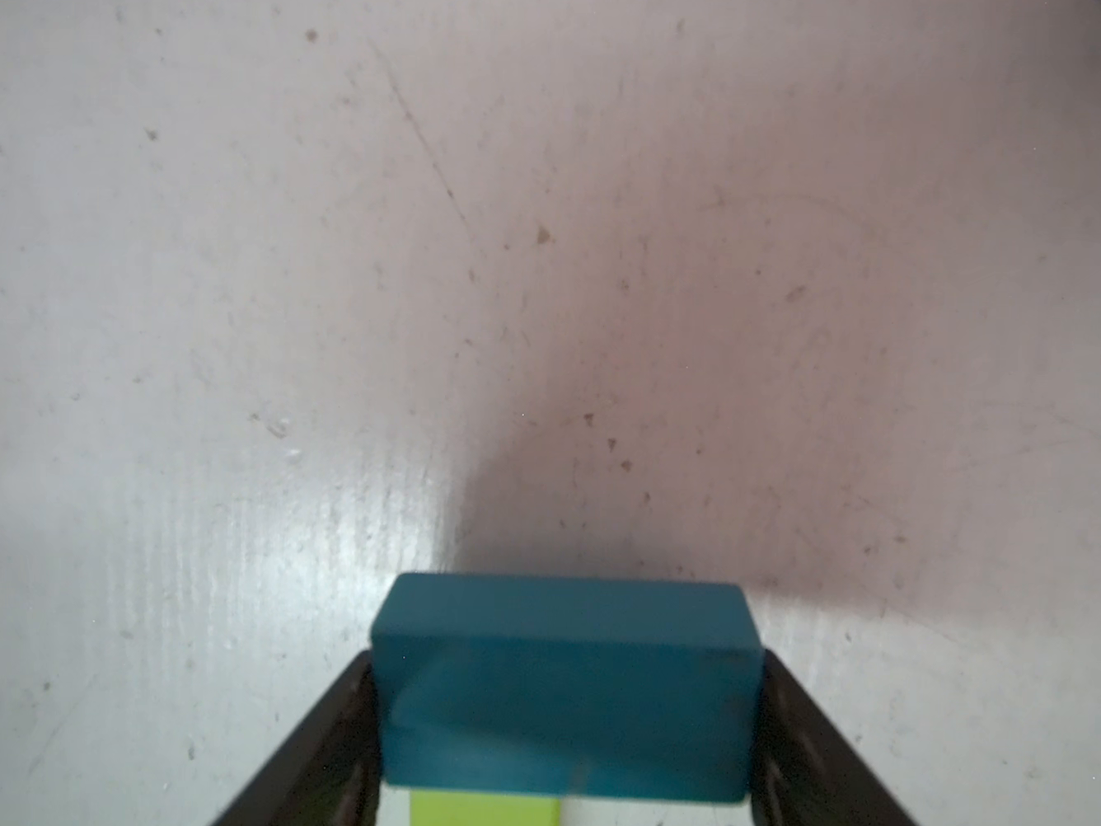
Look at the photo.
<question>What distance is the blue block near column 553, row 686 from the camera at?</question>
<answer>Roughly 3.3 in from the viewpoint.</answer>
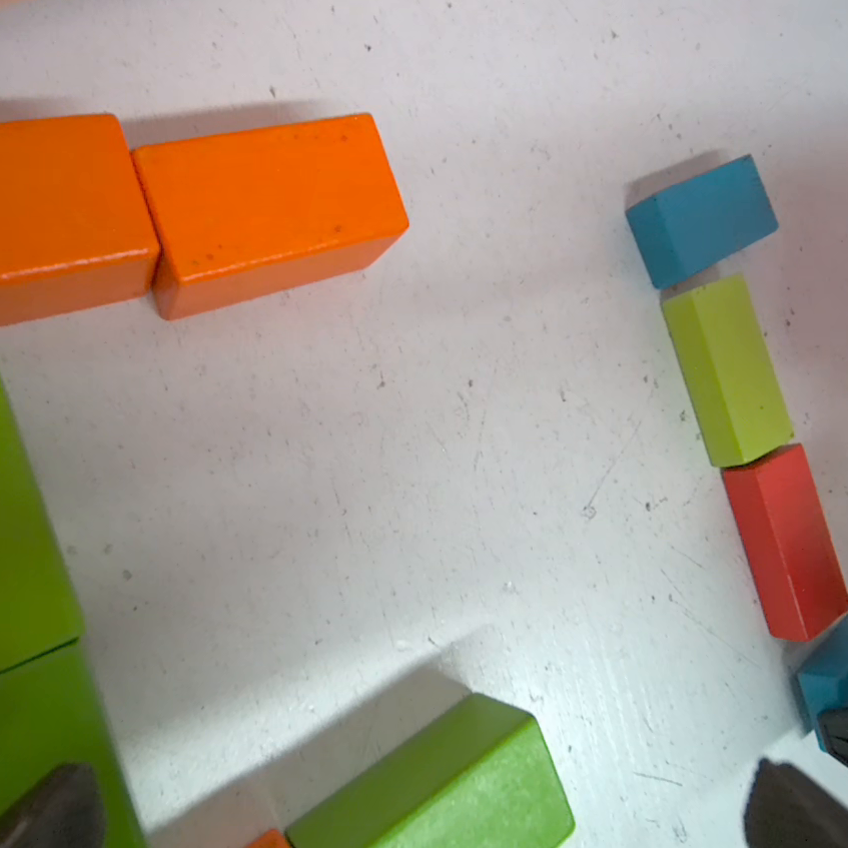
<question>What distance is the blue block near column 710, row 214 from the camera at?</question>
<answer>Roughly 9.2 in from the viewpoint.</answer>
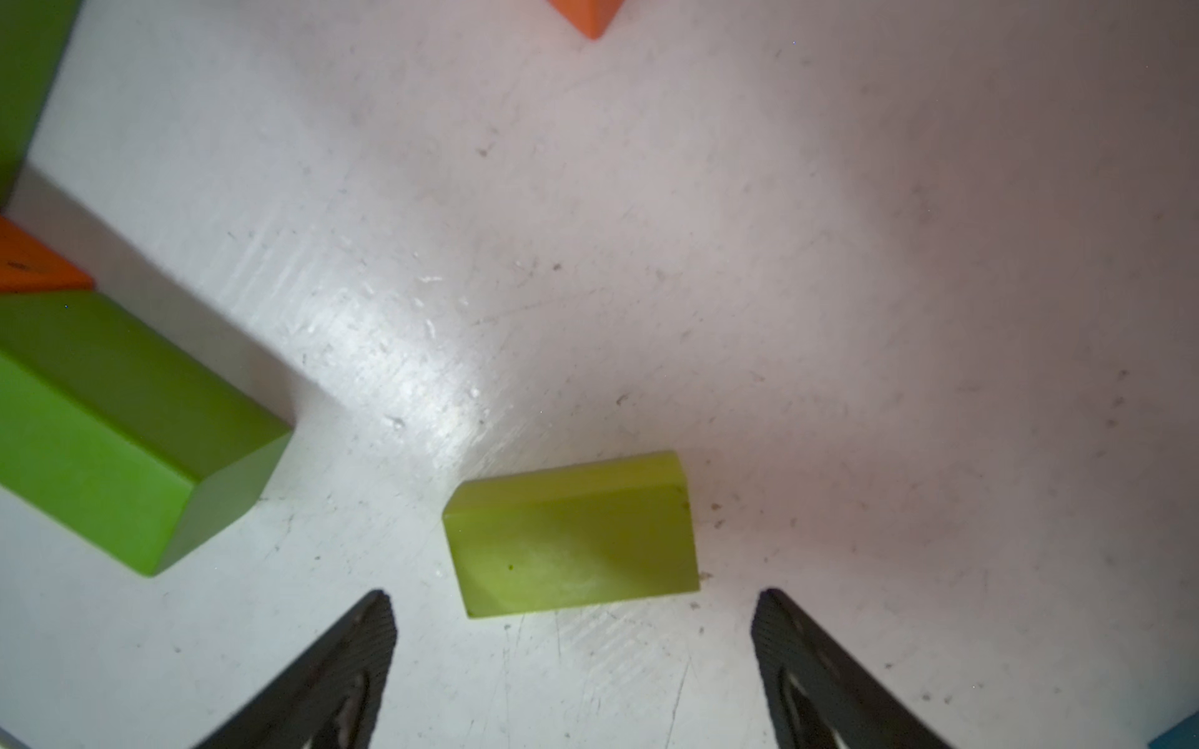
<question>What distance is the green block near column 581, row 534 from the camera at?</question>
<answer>Roughly 4.1 in from the viewpoint.</answer>
